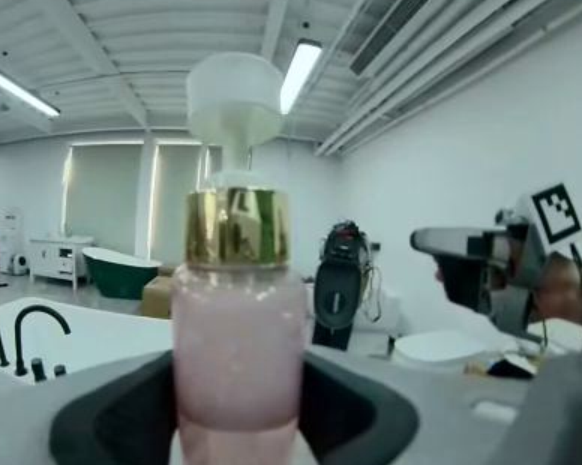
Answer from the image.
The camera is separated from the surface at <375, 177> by 3.1 meters.
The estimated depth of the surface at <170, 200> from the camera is 3.3 meters.
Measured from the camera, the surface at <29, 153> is 2.3 meters away.
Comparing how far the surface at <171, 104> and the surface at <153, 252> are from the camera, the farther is the surface at <153, 252>.
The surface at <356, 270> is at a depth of 1.7 meters.
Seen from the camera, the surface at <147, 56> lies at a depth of 1.7 meters.
